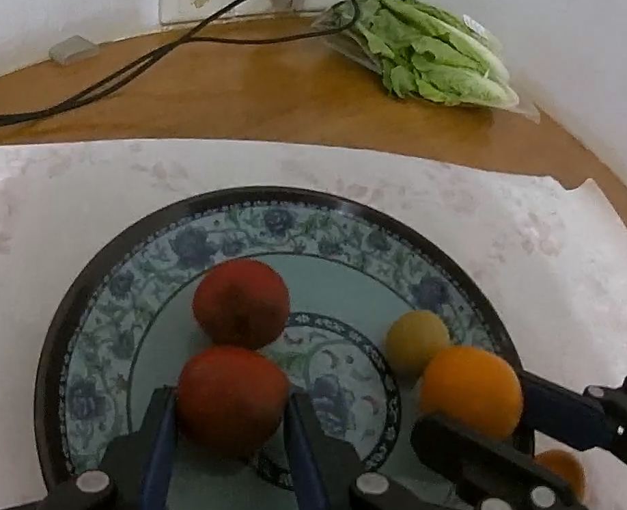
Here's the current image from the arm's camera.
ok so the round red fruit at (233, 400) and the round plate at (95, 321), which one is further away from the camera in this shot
round plate
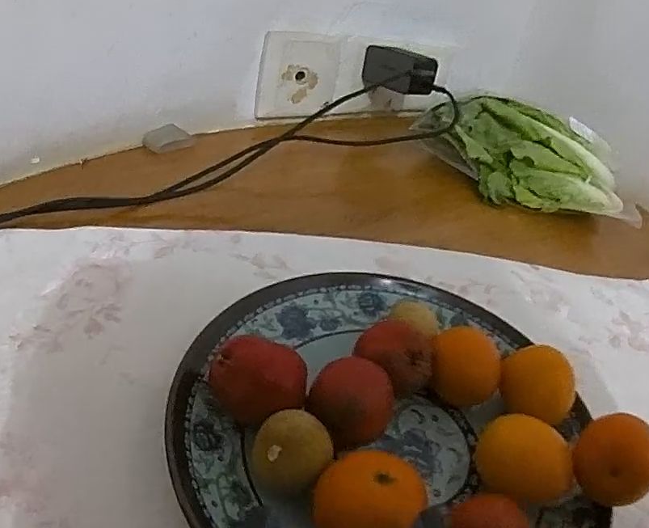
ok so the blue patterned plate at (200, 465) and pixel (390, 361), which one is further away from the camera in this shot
pixel (390, 361)
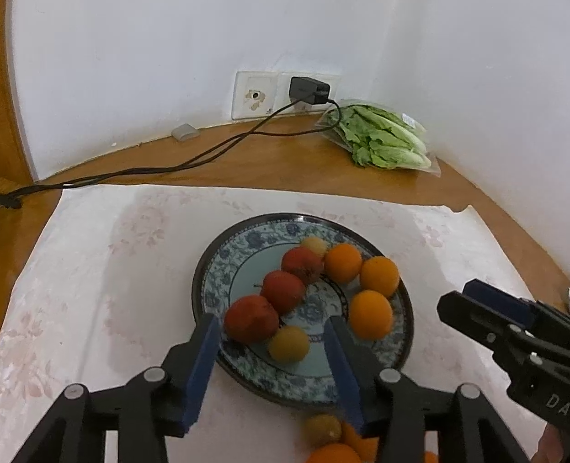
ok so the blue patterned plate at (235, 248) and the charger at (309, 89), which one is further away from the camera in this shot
charger
